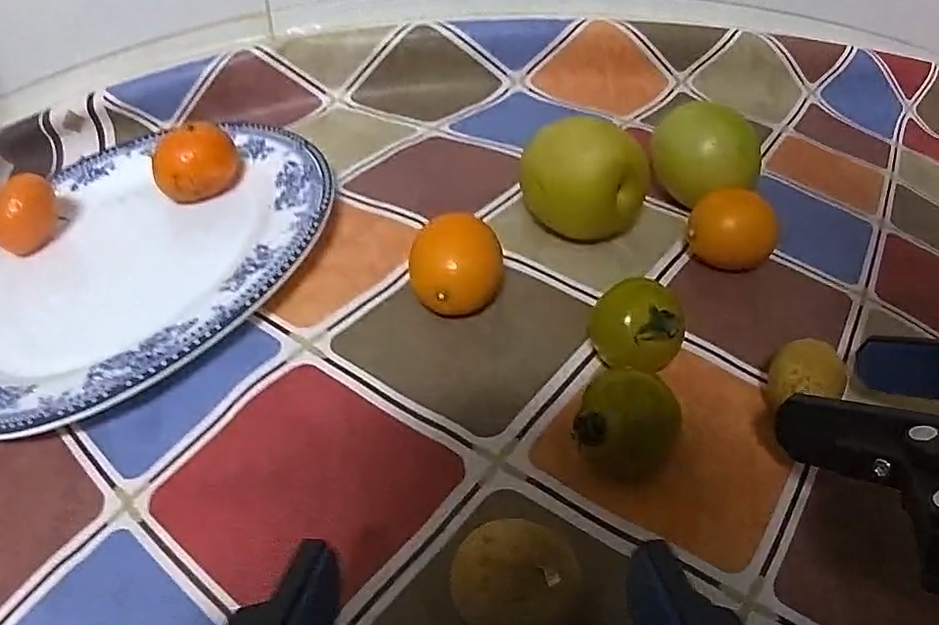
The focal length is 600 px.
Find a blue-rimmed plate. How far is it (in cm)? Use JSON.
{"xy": [128, 292], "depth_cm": 21.2}
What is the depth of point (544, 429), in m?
0.170
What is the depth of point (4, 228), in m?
0.217
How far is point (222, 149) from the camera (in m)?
0.245
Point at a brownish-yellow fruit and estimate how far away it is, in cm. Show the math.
Pixel: (513, 582)
Edges: (450, 594), (581, 568)
Span in the image = sqrt((581 - 450)**2 + (594 - 568)**2) = 134 px
Physical span ~ 2.8 cm
Depth = focal length * physical span / span in the image = 600 * 2.8 / 134 = 12.5 cm
